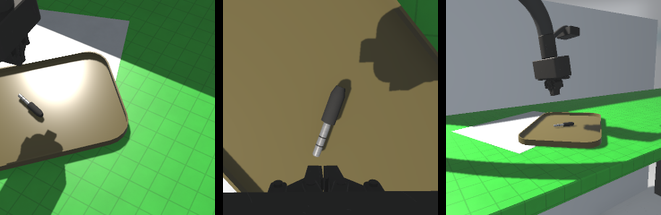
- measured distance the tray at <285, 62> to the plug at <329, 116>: 0.058 metres
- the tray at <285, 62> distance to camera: 0.249 metres
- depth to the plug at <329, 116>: 0.249 metres
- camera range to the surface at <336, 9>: 0.248 metres
